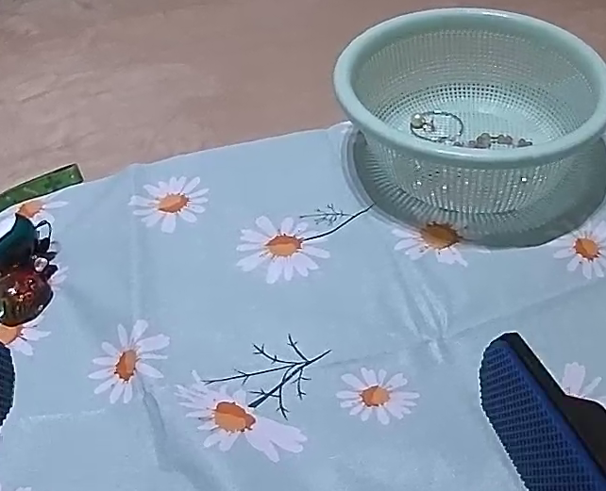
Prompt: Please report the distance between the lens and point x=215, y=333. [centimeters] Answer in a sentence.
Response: Measured from the camera, point x=215, y=333 is 33.7 centimeters away.

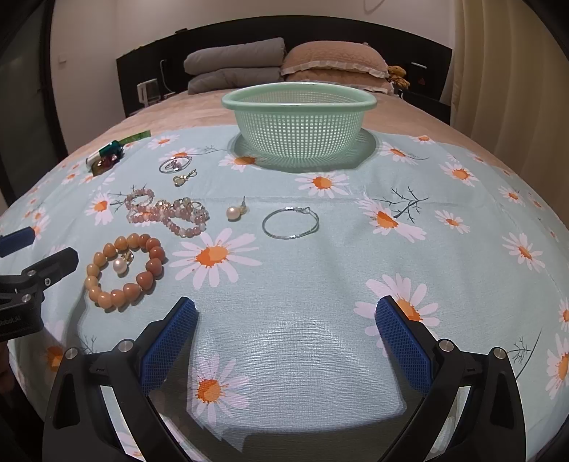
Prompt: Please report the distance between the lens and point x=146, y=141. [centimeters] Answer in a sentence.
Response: Measured from the camera, point x=146, y=141 is 36.1 centimeters away.

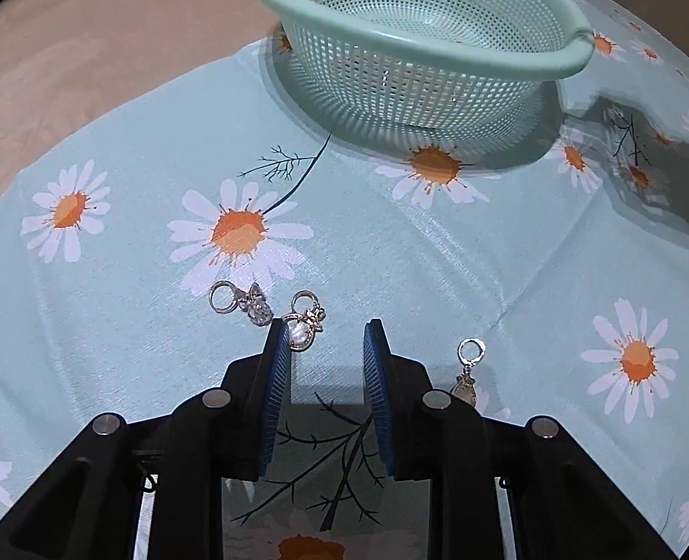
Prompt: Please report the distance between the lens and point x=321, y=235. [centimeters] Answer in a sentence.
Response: Measured from the camera, point x=321, y=235 is 15.7 centimeters away.

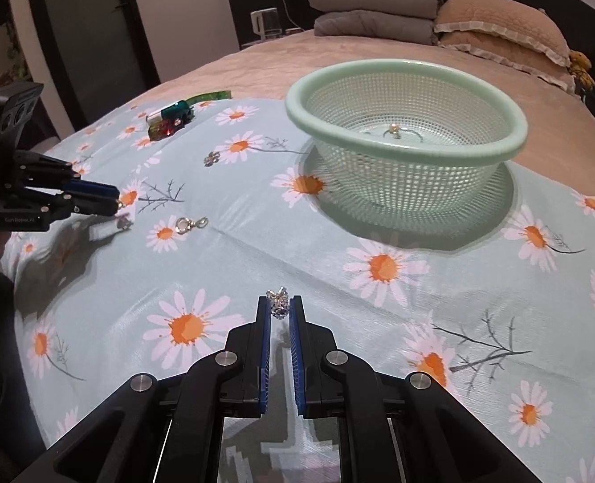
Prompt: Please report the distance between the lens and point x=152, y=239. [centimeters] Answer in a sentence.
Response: Measured from the camera, point x=152, y=239 is 21.4 centimeters away.

